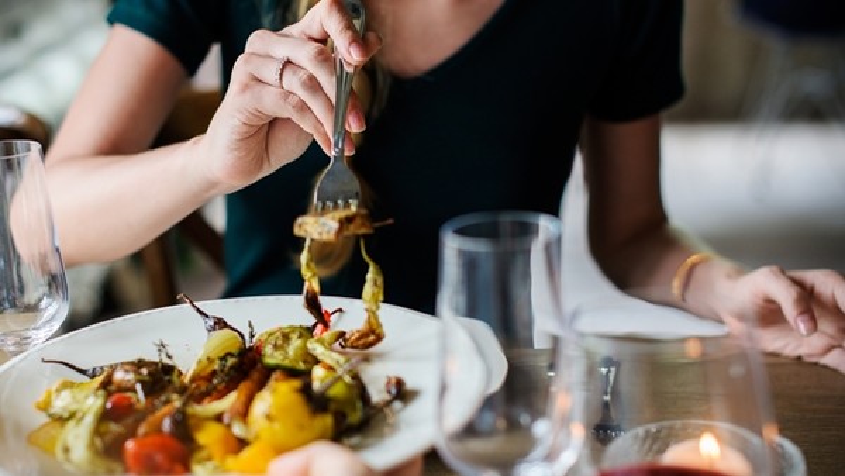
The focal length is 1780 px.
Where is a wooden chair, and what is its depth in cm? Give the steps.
Location: (196, 221)
Edges: (171, 303), (196, 92)
Apparent span = sqrt((196 - 171)^2 + (303 - 92)^2) = 212 px
Physical span: about 29.0 cm
Distance = focal length * physical span / apparent span = 1780 * 29.0 / 212 = 243.5 cm
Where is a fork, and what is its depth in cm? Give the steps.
Location: (607, 418)
Edges: (606, 444), (609, 357)
Apparent span = sqrt((609 - 606)^2 + (444 - 357)^2) = 87 px
Physical span: about 7.3 cm
Distance = focal length * physical span / apparent span = 1780 * 7.3 / 87 = 149.4 cm
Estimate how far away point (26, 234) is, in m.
1.636
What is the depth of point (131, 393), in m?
1.477
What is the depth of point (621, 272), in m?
2.189
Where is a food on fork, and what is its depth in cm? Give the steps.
Location: (311, 278)
Edges: (326, 211), (365, 348)
Apparent span = sqrt((365 - 326)^2 + (348 - 211)^2) = 142 px
Physical span: about 12.6 cm
Distance = focal length * physical span / apparent span = 1780 * 12.6 / 142 = 157.9 cm
